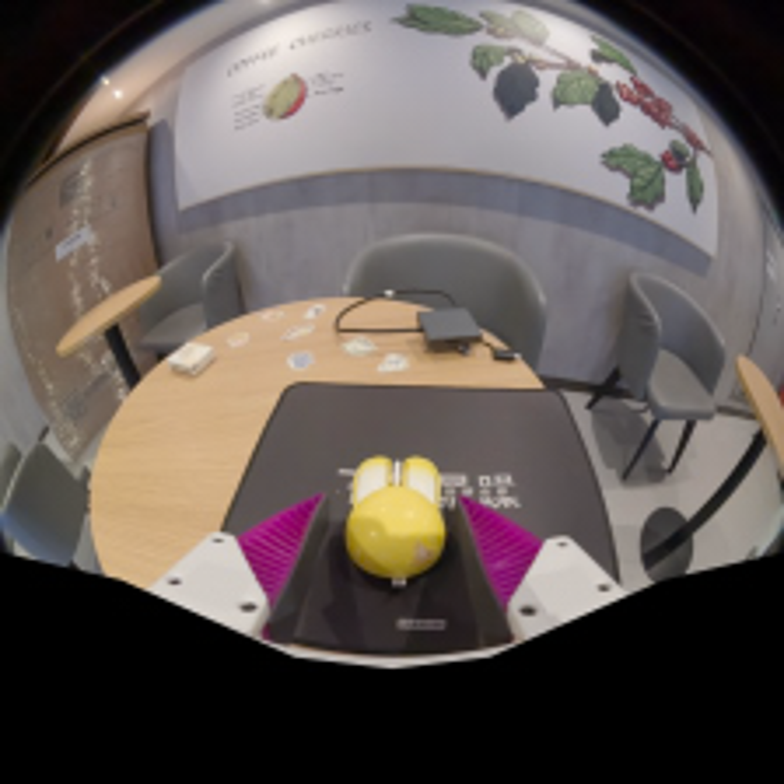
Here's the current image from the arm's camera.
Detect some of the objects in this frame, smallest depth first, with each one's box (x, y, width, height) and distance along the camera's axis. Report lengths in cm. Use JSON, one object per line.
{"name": "round wooden table", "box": [91, 298, 451, 290], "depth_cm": 23.4}
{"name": "black desk mat", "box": [224, 385, 396, 193], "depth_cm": 24.3}
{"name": "white small box", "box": [168, 343, 46, 31], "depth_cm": 35.0}
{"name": "white sticker", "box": [378, 354, 32, 17], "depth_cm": 35.7}
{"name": "white sticker", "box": [287, 354, 28, 17], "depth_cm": 36.3}
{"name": "white sticker", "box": [343, 336, 35, 21], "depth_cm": 38.3}
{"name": "gray chair", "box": [343, 234, 203, 134], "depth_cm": 99.3}
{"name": "gray chair", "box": [136, 242, 109, 115], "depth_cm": 151.9}

